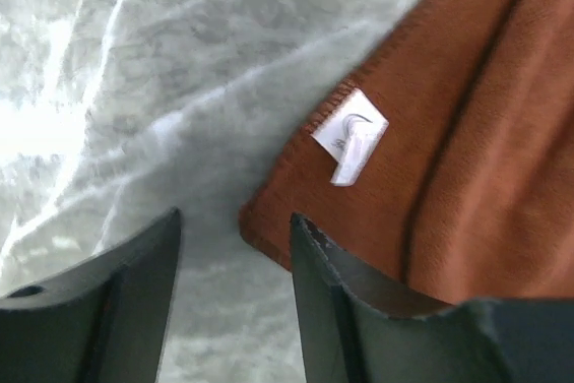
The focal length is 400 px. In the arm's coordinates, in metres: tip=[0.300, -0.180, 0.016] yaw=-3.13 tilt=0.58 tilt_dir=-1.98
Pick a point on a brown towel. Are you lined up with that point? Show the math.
Brown towel: pixel (459, 206)
Going straight down, the gripper lands at: (229, 211)
Error right in the image ≈ 0.104 m
Error up in the image ≈ -0.007 m
Image right, in the arm's axes = (cos(yaw), sin(yaw)) = (cos(-3.13), sin(-3.13)) = (-1.000, -0.012)
Image up, in the arm's axes = (-sin(yaw), cos(yaw)) = (0.012, -1.000)
Move = error right * image right + error up * image up = 0.104 * (-1.000, -0.012) + (-0.007) * (0.012, -1.000) = (-0.104, 0.006) m
New position = tip + move = (0.300, -0.180) + (-0.104, 0.006) = (0.196, -0.174) m
Distance to move = sqrt((-0.104)^2 + 0.006^2) = 0.104 m
Lined up (within 0.02 m)? 0.104 >= 0.02, so no
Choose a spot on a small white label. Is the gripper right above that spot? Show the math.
Small white label: pixel (354, 130)
Going straight down, the gripper lands at: (229, 211)
Error right in the image ≈ 0.045 m
Error up in the image ≈ 0.032 m
Image right, in the arm's axes = (cos(yaw), sin(yaw)) = (cos(-3.13), sin(-3.13)) = (-1.000, -0.012)
Image up, in the arm's axes = (-sin(yaw), cos(yaw)) = (0.012, -1.000)
Move = error right * image right + error up * image up = 0.045 * (-1.000, -0.012) + 0.032 * (0.012, -1.000) = (-0.045, -0.033) m
New position = tip + move = (0.300, -0.180) + (-0.045, -0.033) = (0.255, -0.213) m
Distance to move = sqrt((-0.045)^2 + (-0.033)^2) = 0.056 m
Lined up (within 0.02 m)? 0.056 >= 0.02, so no
